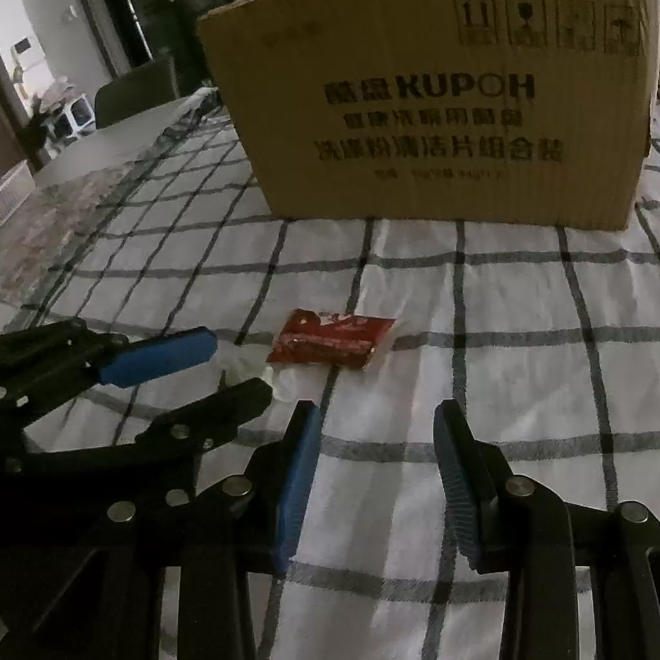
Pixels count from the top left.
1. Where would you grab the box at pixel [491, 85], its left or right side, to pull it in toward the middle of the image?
Left
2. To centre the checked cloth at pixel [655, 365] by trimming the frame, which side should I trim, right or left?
Left
